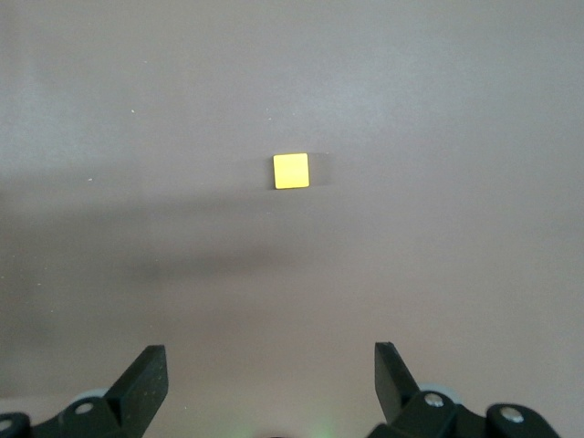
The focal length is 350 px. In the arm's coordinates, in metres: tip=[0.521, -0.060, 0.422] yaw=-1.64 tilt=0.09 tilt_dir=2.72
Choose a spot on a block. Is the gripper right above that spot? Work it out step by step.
Block: pixel (290, 166)
Spot straight below the gripper: (293, 204)
Gap right in the picture ~ -0.002 m
Gap up in the picture ~ 0.064 m
Picture right, in the arm's axes = (cos(yaw), sin(yaw)) = (cos(-1.64), sin(-1.64)) = (-0.069, -0.998)
Picture up, in the arm's axes = (-sin(yaw), cos(yaw)) = (0.998, -0.069)
Move = gap right * picture right + gap up * picture up = -0.002 * (-0.069, -0.998) + 0.064 * (0.998, -0.069) = (0.064, -0.002) m
New position = tip + move = (0.521, -0.060) + (0.064, -0.002) = (0.585, -0.062) m
Distance to move = sqrt(0.064**2 + (-0.002)**2) = 0.064 m
Lined up (within 0.02 m)? 0.064 >= 0.02, so no
